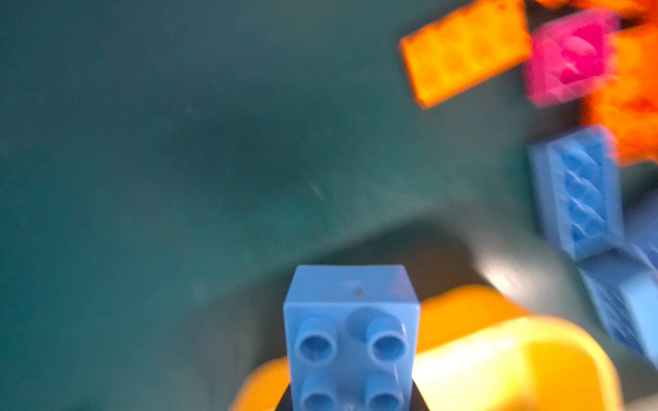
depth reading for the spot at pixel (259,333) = 0.203 metres
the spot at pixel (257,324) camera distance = 0.201 metres
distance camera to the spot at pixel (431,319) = 0.159 metres
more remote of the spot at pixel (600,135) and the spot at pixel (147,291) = The spot at pixel (147,291)
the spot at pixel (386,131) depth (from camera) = 0.176 metres
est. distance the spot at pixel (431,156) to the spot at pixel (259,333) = 0.171 metres
